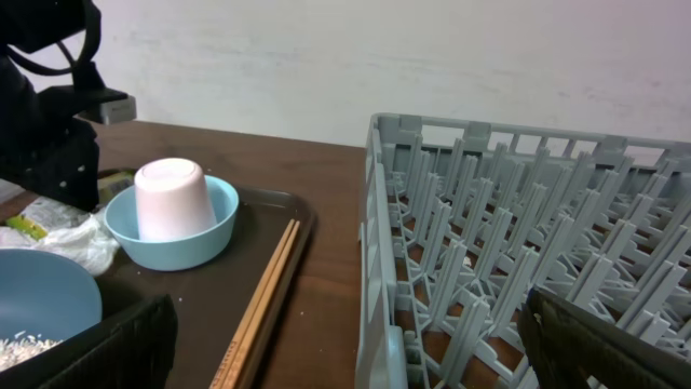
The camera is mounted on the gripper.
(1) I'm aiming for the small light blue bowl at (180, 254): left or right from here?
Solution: Left.
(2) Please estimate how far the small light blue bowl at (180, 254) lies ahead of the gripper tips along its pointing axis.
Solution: About 187 millimeters.
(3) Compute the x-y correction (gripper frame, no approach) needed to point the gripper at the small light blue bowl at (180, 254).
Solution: Left: 145 millimeters; down: 107 millimeters.
